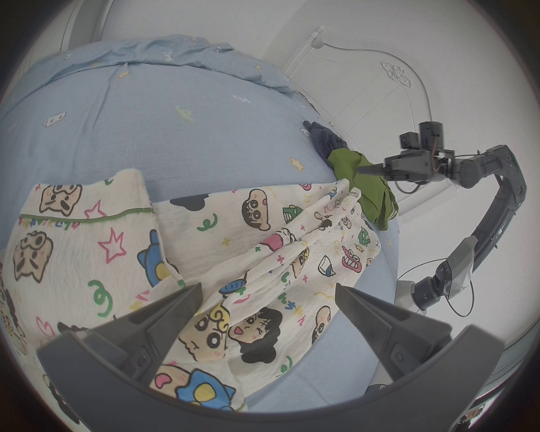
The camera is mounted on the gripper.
The camera sees the surface at (347,100) at a depth of 70.6 cm.
The camera sees the surface at (380,105) at a depth of 58.8 cm.
The camera sees the surface at (379,139) at a depth of 67.0 cm.
The camera sees the surface at (373,212) at a depth of 37.6 cm.
The camera sees the surface at (394,242) at a depth of 48.7 cm.
The camera sees the surface at (188,202) at a depth of 12.4 cm.
The camera sees the surface at (254,97) at a depth of 37.3 cm.
In the real scene, the surface at (379,139) and the surface at (254,97) are separated by 75.5 cm, point to point.
